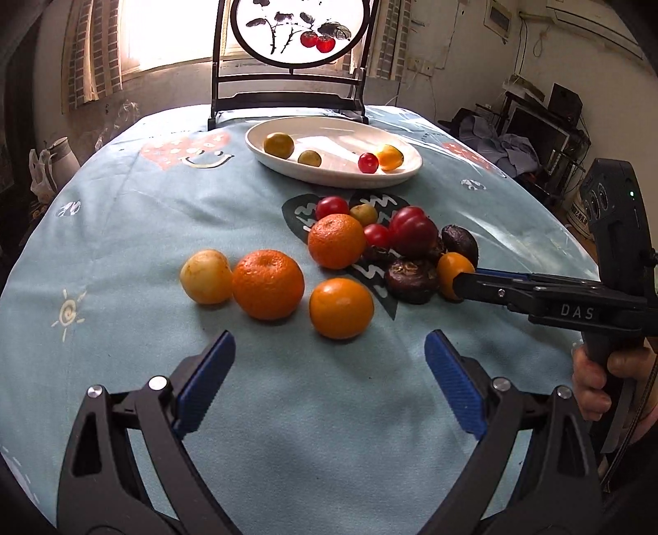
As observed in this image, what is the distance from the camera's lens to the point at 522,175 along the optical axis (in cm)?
81.3

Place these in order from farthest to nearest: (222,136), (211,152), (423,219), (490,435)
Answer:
(222,136) > (211,152) > (423,219) > (490,435)

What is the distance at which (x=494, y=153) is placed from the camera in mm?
924

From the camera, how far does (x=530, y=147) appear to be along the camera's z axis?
96.0 cm

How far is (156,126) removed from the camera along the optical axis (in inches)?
16.61

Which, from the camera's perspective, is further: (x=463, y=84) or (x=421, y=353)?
(x=463, y=84)

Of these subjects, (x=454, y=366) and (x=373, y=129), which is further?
(x=373, y=129)

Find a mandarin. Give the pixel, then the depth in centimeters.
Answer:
(341, 307), 14.2 centimeters

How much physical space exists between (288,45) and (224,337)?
0.591 metres

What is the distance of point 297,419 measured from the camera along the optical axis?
117 mm

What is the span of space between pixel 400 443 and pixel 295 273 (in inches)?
4.73

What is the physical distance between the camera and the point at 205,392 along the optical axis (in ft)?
0.249

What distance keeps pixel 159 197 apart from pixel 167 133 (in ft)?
0.883

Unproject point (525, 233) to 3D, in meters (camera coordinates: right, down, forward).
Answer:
(0.289, -0.041, 0.288)

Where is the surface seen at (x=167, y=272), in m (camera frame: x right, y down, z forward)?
(-0.127, 0.009, 0.170)

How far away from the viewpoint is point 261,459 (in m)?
0.096

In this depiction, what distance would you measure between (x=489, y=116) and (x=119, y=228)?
176.9cm

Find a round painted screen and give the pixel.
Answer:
[299, 31]

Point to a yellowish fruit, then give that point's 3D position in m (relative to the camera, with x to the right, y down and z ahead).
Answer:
(206, 277), at (-0.075, 0.010, 0.142)

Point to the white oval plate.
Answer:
(395, 175)

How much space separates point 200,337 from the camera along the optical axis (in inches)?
5.54
